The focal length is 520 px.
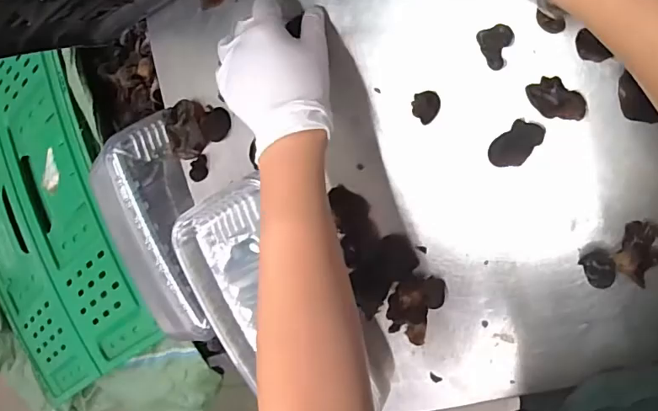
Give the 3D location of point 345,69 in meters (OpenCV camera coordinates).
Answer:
(0.007, -0.113, 0.429)

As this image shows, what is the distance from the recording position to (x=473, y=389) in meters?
0.449

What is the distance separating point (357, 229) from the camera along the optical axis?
45.4 cm

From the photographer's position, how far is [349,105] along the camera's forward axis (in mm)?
435

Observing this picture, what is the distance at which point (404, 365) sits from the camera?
0.469 meters

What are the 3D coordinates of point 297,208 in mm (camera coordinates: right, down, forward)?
(-20, 2, 336)

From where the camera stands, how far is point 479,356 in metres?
0.438

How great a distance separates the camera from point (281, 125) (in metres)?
0.347

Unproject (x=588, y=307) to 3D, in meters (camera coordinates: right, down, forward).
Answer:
(0.215, 0.084, 0.385)

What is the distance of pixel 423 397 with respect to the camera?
0.475 meters

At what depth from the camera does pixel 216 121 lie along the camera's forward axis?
0.470 m

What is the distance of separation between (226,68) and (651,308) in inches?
15.79

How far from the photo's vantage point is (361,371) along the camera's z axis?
315mm
